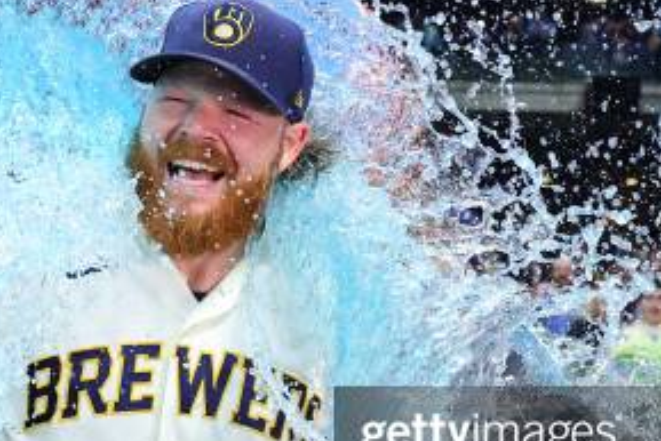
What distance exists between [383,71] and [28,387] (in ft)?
3.74

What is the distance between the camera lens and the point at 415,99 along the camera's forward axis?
2859 millimetres

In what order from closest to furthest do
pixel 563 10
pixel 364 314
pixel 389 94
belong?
pixel 364 314 < pixel 389 94 < pixel 563 10

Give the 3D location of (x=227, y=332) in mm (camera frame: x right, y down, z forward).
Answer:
(-146, 159, 2048)

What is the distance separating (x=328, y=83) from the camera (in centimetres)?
265

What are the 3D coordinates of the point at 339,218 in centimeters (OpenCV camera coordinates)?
(1, 0, 238)

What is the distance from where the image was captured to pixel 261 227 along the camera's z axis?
87.3 inches

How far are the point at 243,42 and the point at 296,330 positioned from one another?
43 cm

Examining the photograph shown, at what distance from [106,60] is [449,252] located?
70cm

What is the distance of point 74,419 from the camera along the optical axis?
1.94 meters

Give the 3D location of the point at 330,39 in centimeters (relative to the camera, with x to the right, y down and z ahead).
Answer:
(0, -34, 279)

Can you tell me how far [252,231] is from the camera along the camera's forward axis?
219 cm

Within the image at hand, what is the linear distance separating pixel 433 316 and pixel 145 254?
0.62m

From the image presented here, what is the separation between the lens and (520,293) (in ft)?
8.82

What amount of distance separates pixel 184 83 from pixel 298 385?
479 millimetres

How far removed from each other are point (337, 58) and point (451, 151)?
1.32 feet

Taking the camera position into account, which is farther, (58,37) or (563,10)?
(563,10)

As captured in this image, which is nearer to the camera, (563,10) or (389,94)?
(389,94)

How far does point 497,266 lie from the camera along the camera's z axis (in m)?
2.82

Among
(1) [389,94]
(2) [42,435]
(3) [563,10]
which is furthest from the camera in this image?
(3) [563,10]

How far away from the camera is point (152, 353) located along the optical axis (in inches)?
78.2

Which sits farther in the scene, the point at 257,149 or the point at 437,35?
the point at 437,35

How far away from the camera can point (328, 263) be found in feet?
7.58
